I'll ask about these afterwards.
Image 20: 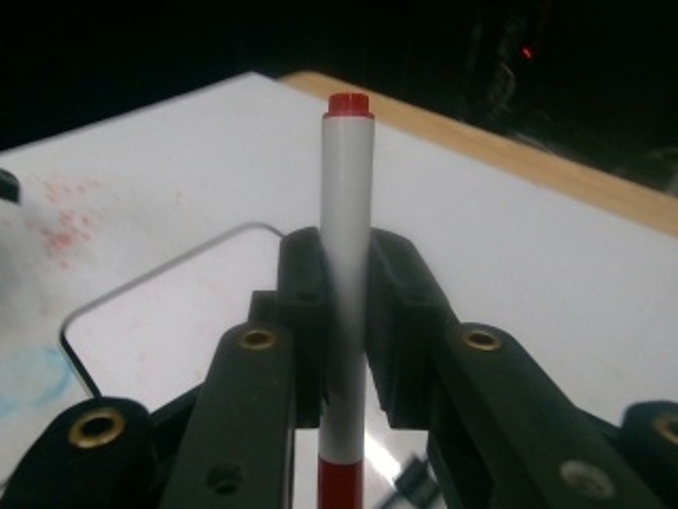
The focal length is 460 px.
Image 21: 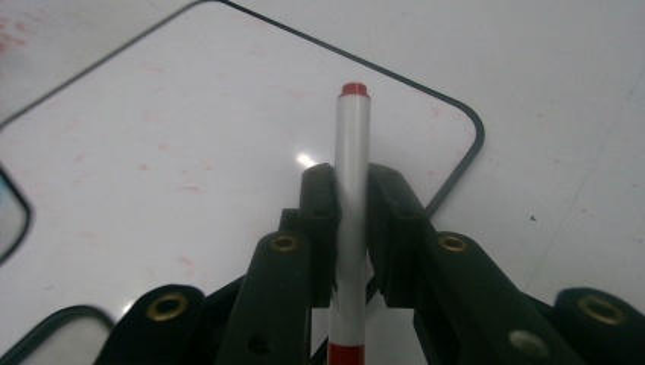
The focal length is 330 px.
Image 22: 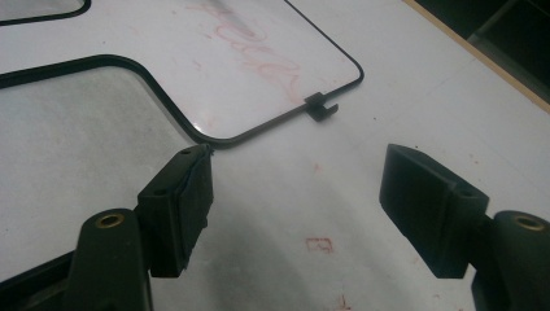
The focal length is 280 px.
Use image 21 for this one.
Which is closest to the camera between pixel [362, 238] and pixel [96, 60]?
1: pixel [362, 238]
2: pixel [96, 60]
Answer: 1
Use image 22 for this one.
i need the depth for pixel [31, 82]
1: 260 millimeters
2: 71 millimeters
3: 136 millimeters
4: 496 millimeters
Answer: 3
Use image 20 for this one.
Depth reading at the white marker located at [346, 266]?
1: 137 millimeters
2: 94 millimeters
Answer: 2
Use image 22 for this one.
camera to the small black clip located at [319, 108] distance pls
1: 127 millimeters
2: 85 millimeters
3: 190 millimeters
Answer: 3
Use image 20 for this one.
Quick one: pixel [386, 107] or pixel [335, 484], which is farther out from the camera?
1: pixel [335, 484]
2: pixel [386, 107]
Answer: 2
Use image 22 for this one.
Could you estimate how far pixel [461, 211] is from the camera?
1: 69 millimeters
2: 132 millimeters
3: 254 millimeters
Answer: 1
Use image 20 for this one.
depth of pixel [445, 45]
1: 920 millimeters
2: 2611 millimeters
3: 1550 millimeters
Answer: 3
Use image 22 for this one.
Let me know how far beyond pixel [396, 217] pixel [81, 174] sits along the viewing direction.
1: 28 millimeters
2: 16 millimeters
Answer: 1
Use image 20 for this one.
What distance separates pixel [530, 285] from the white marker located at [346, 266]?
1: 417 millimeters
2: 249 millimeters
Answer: 2
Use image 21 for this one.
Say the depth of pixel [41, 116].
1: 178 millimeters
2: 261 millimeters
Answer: 1
